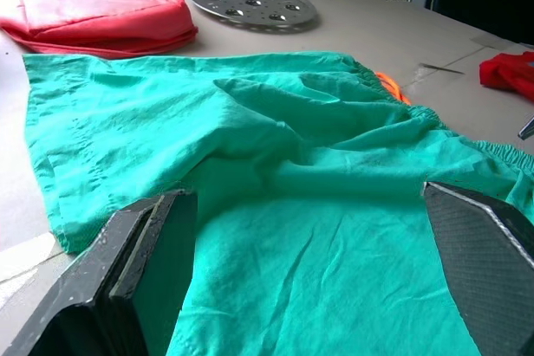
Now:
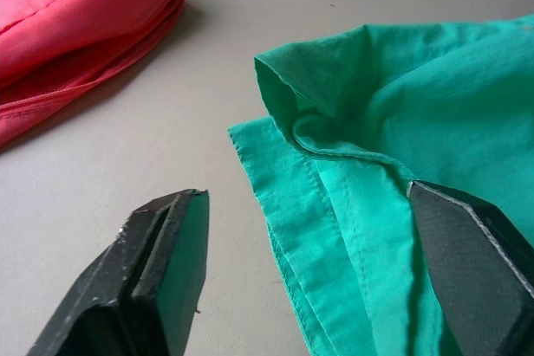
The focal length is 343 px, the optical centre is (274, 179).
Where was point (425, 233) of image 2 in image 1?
on the gripper
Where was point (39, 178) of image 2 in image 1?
hidden
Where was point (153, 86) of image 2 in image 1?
hidden
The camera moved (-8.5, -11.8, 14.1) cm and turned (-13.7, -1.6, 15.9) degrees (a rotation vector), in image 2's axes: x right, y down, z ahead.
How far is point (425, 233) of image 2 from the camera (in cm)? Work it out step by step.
Same point in image 1: it moves with the camera, so can't triangulate
Depth by eye ≈ 9.4 cm
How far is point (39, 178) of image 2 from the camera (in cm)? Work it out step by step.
Same point in image 1: hidden, so can't triangulate
Depth by eye ≈ 17.7 cm
